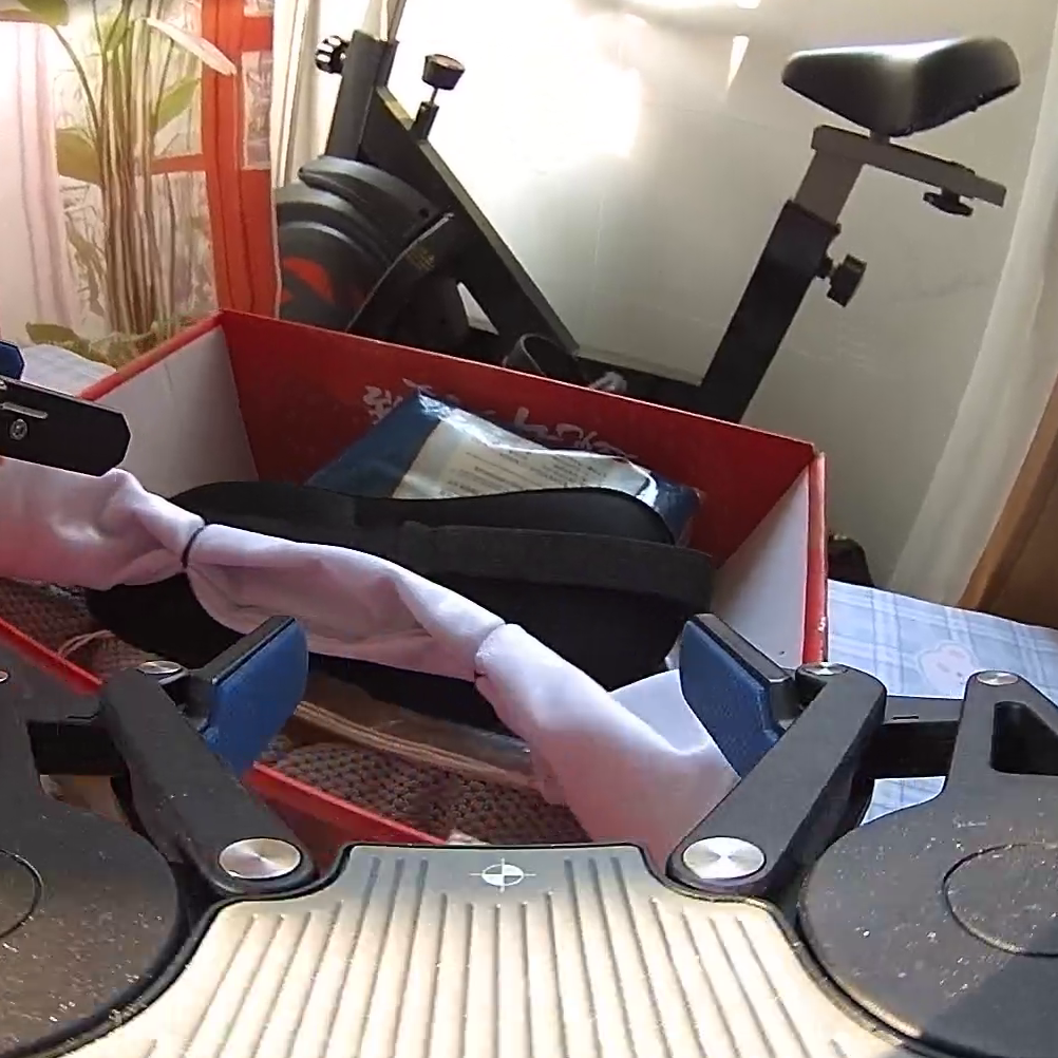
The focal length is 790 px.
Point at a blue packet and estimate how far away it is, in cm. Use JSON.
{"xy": [427, 450], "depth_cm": 32.1}
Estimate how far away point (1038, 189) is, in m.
0.70
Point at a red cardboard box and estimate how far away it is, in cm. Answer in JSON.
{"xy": [245, 397], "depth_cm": 40.6}
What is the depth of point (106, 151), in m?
0.71
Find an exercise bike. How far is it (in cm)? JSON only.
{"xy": [380, 230], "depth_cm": 98.7}
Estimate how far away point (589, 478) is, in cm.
31.2
